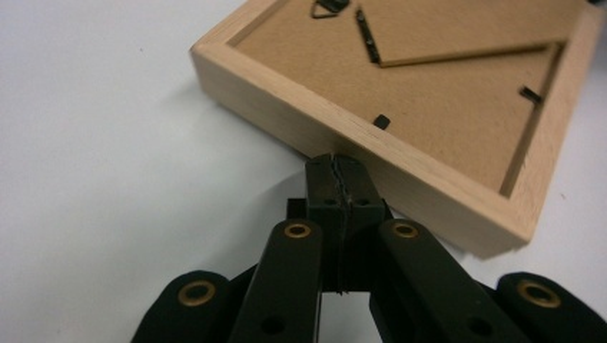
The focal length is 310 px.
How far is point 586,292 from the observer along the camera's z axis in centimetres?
10.6

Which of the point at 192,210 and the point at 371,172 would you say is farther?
the point at 192,210

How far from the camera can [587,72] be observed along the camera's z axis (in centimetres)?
15.6

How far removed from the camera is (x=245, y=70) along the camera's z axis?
108 millimetres

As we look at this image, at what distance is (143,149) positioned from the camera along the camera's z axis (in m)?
0.123

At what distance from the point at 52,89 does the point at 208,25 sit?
3.01 inches

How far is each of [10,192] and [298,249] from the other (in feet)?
0.387

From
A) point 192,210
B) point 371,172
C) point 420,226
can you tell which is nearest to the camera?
point 420,226

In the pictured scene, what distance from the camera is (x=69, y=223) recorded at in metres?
0.108

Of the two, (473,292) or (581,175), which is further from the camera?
(581,175)

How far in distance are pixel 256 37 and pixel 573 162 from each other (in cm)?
14.1

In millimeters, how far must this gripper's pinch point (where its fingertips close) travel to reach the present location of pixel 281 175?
21

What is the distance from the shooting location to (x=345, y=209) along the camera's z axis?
7.1 centimetres

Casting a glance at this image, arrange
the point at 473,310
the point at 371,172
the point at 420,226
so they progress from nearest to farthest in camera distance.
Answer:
the point at 473,310
the point at 420,226
the point at 371,172

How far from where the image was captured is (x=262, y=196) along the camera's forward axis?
11.7 cm

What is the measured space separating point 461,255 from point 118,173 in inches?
5.11

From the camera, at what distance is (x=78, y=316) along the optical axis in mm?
95

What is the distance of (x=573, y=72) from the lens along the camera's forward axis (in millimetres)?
120

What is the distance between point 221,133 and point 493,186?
0.100m

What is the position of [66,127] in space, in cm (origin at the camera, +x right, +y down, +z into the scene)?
(-9.7, -1.8, 12.6)

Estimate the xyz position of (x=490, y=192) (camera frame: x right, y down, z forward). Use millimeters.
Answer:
(50, 5, 83)

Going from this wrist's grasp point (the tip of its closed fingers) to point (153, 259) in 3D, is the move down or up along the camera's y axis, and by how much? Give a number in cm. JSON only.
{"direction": "down", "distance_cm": 2.2}

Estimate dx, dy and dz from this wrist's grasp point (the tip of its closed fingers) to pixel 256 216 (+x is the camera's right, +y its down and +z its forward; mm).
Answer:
(-26, 9, -1)

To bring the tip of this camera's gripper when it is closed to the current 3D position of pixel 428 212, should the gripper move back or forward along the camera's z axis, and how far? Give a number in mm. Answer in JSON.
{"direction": "back", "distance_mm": 24}

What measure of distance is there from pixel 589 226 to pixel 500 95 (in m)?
0.060

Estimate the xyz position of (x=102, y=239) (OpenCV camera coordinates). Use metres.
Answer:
(-0.069, 0.023, 0.106)

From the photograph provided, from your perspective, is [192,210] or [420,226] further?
[192,210]
